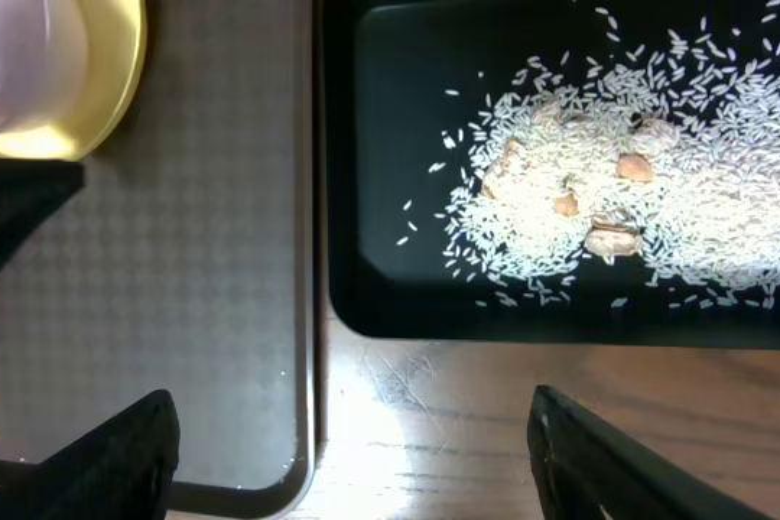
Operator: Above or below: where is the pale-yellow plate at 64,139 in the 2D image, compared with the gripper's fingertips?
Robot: above
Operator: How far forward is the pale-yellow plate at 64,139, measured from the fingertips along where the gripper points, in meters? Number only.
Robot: 0.224
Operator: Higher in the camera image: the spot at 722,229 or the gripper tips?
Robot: the spot at 722,229
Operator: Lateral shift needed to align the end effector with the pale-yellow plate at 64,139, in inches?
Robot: left 7.0
